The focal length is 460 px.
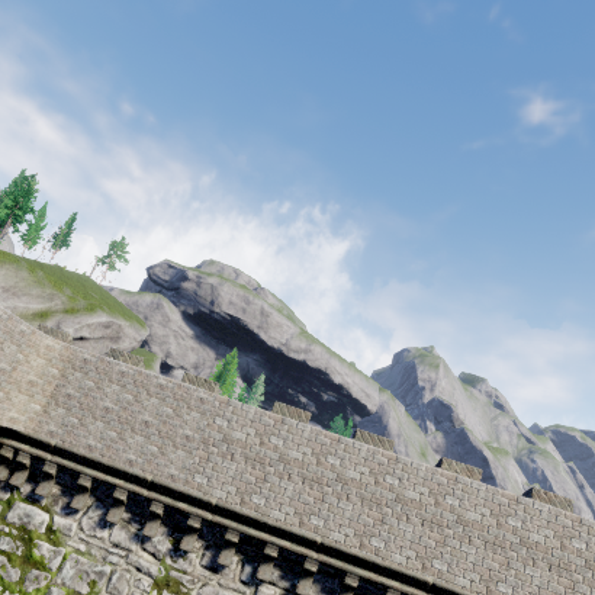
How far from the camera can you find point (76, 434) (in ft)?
37.5

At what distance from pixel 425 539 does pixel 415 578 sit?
2.95 feet

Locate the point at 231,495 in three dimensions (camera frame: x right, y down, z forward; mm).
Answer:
(-1680, 4953, 11132)

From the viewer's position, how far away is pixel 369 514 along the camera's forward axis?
441 inches

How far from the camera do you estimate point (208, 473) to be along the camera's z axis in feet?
37.0

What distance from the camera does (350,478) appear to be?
11.5 meters

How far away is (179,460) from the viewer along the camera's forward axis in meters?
11.4

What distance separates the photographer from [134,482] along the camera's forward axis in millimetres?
11197

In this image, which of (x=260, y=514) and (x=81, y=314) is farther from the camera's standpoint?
(x=81, y=314)

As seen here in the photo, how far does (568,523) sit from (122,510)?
1092 centimetres

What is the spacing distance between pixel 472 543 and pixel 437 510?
1.04 m

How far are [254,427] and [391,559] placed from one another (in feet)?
14.7

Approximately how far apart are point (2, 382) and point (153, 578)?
20.0ft

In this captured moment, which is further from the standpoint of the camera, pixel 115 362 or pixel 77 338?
pixel 77 338

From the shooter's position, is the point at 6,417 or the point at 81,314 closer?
the point at 6,417

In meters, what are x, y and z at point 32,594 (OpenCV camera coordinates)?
(-6.49, 7.27, 10.40)

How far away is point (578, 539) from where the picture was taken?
11.3 meters

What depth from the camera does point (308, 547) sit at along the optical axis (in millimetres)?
10929

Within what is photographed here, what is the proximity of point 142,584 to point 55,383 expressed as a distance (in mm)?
5557

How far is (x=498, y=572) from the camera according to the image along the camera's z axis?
35.9ft

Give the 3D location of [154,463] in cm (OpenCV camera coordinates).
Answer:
(-367, 426, 1129)
